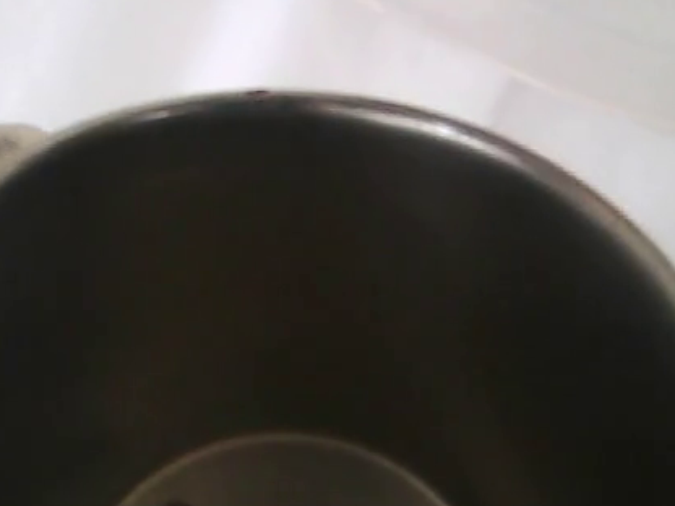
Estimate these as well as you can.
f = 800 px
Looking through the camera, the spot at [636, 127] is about fifty centimetres away.
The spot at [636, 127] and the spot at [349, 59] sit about eighteen centimetres from each other.
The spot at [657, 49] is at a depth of forty-nine centimetres.
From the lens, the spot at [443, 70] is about forty-eight centimetres away.
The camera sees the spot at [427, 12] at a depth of forty-seven centimetres.
